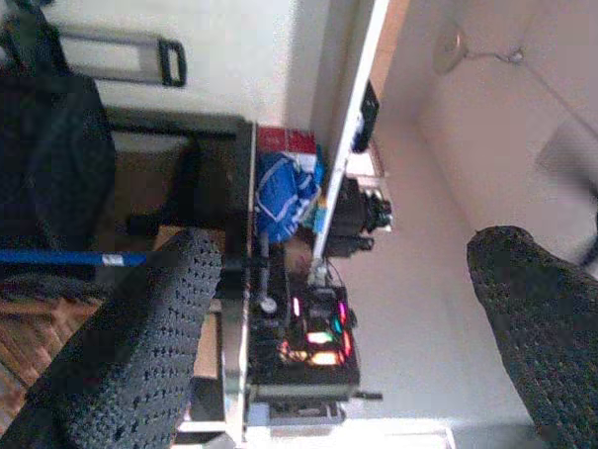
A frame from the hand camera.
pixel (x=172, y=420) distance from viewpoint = 7 cm.
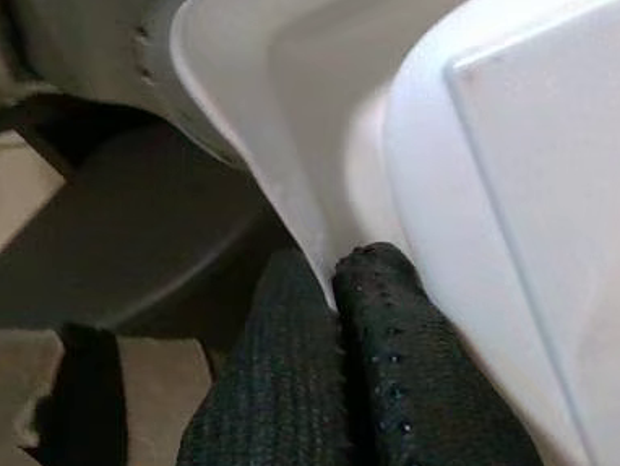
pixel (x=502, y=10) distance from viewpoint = 8 cm.
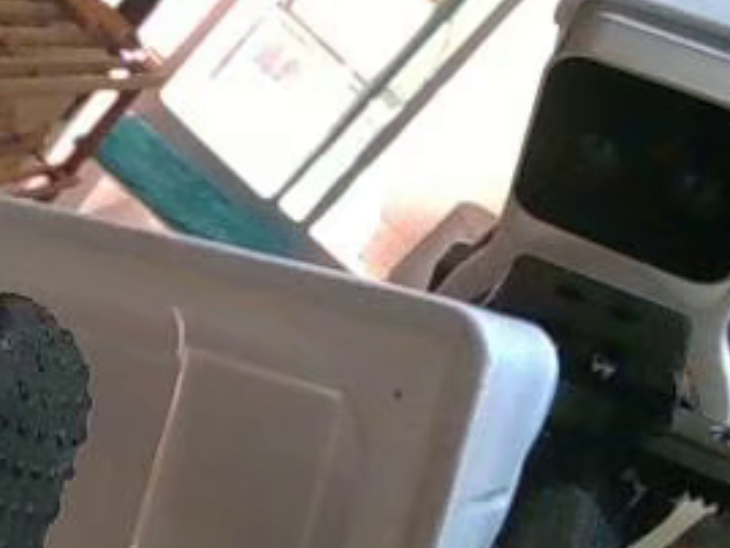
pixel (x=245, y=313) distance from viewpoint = 14 cm.
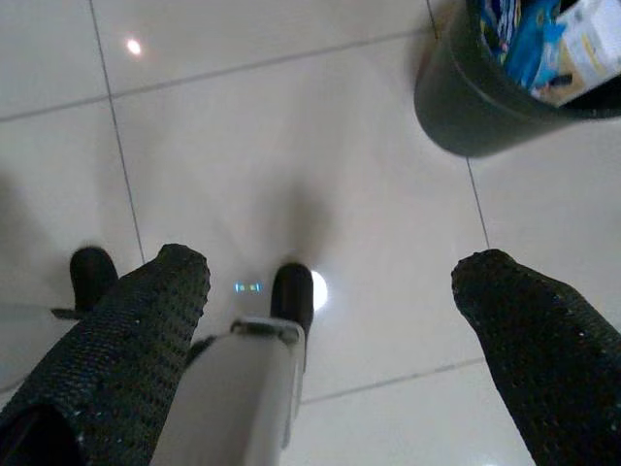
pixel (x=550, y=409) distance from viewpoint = 7 cm.
